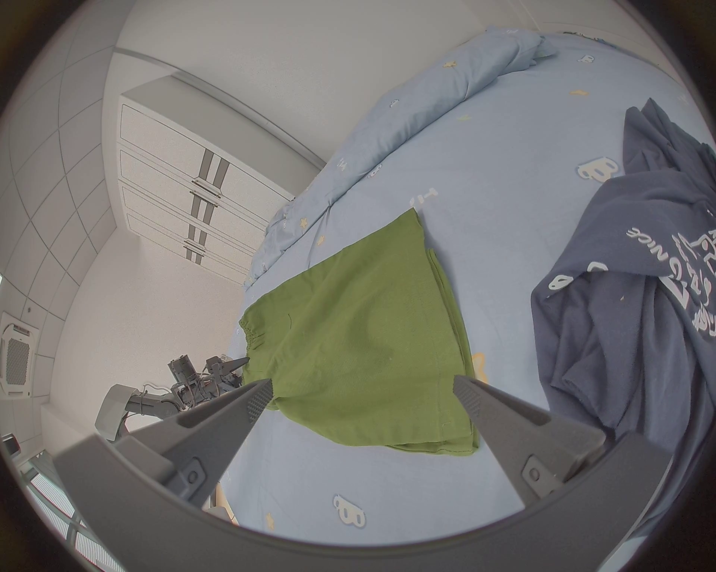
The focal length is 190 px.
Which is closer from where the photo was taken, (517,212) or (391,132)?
(517,212)

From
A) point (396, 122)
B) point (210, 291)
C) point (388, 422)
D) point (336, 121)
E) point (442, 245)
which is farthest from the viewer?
point (210, 291)

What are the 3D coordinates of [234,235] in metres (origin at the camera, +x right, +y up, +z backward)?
(-1.026, 0.432, -1.434)

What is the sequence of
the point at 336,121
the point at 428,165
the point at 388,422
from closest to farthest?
the point at 388,422 < the point at 428,165 < the point at 336,121

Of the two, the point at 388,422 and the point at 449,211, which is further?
the point at 449,211

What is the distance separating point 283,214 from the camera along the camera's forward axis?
38.01 inches

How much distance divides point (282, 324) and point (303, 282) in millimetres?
98

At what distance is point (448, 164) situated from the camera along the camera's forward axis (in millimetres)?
245

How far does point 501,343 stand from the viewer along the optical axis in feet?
0.384

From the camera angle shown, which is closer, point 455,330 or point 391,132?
point 455,330

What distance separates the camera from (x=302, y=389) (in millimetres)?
211

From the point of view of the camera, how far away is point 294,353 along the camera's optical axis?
263mm

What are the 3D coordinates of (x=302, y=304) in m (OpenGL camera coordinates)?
(-0.100, -0.032, -0.348)

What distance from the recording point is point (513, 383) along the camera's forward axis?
9.9cm

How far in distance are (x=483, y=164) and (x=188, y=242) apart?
225.2 cm

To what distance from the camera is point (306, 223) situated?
618 mm

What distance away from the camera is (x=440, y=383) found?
13.3 centimetres

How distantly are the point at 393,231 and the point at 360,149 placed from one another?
13.38 inches

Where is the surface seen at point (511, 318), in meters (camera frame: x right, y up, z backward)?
(0.114, -0.023, -0.118)

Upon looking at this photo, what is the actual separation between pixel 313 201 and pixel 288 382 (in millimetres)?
541

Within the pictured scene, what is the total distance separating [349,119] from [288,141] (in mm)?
489

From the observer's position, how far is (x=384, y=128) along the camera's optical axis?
388 mm

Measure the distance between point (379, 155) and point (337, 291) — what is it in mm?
378
